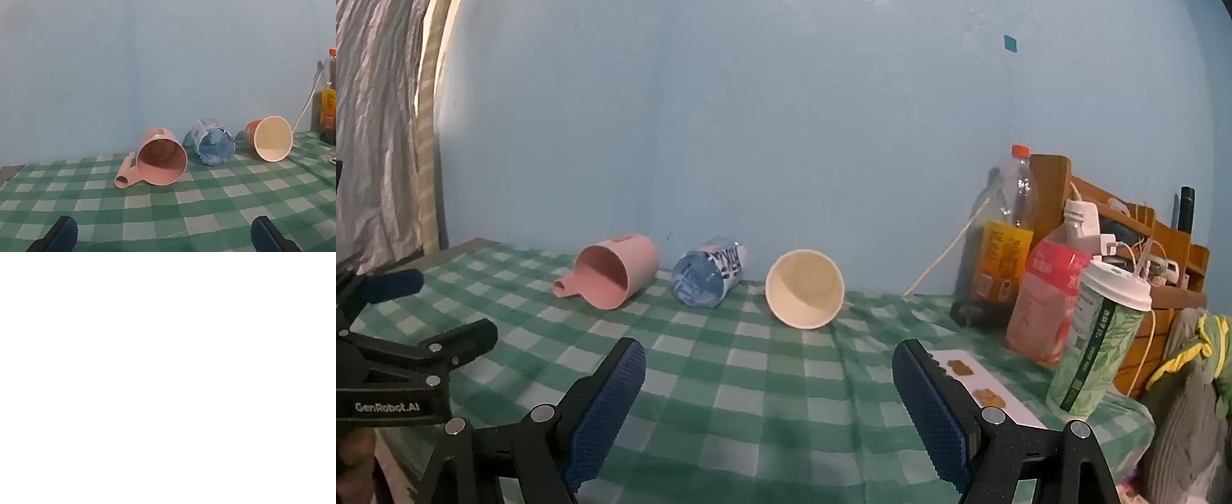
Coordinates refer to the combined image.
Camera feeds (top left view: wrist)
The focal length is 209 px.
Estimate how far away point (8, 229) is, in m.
0.207
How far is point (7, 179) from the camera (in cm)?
34.2
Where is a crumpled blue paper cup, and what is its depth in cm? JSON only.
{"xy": [212, 145], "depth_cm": 35.6}
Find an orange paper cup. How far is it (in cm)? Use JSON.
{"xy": [271, 137], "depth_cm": 37.9}
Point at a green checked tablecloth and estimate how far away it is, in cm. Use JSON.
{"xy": [151, 232], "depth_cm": 21.5}
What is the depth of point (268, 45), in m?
0.432
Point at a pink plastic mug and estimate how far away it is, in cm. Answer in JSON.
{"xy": [160, 158], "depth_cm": 37.7}
